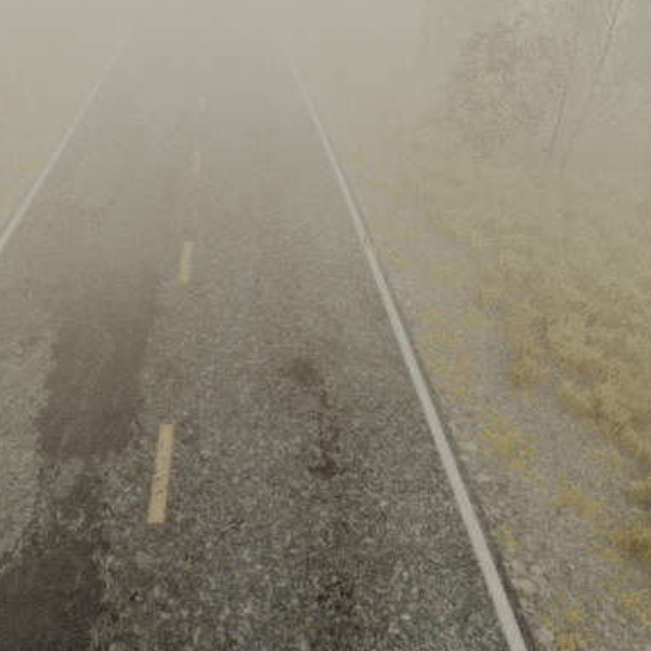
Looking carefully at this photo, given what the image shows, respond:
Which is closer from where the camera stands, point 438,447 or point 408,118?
point 438,447

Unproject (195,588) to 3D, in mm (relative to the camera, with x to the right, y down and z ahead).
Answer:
(-1320, 2663, 5180)

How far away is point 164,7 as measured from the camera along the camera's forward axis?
32.4 metres

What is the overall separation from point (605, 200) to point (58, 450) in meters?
13.9

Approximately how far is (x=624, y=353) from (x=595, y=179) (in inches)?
306

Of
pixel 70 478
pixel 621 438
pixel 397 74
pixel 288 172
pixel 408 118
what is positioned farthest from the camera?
pixel 397 74

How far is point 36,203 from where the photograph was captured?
12.0 metres

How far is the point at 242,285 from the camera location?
9802 mm

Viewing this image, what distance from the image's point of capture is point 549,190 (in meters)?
13.9

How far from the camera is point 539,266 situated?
11158 mm

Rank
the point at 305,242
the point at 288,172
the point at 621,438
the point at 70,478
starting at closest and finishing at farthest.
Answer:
the point at 70,478 → the point at 621,438 → the point at 305,242 → the point at 288,172

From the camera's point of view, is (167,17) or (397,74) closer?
(397,74)

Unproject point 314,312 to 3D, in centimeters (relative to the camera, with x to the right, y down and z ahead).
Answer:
(-21, -18, 937)

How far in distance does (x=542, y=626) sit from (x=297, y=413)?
3757 millimetres

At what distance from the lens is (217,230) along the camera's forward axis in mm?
11362

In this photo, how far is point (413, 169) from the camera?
1573cm

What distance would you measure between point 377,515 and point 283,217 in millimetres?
7679

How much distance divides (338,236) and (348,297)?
234 centimetres

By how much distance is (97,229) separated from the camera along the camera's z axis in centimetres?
1110

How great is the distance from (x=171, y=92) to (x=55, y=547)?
1712 cm

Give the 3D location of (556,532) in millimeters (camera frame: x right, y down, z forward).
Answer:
(2757, 2506, 6489)

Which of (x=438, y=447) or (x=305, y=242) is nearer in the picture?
(x=438, y=447)

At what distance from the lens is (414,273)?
36.7 ft
